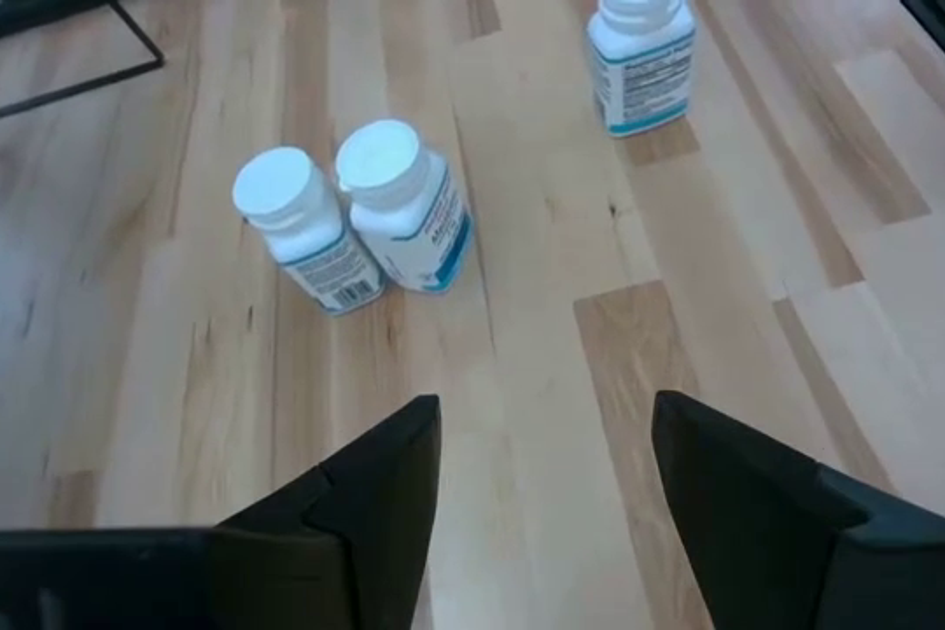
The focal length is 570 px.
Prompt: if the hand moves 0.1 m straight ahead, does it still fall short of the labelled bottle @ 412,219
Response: Yes

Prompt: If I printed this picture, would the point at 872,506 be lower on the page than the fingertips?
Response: Yes.

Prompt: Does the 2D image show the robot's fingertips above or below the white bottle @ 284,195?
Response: The robot's fingertips appear below the white bottle @ 284,195 in the 2D image.

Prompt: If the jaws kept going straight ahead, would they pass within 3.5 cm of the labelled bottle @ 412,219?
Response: No

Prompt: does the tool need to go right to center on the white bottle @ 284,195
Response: No

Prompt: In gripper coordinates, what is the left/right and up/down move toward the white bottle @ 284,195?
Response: You'd move 0.102 m left and 0.023 m up.

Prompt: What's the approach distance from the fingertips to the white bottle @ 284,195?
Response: 0.155 m or so.

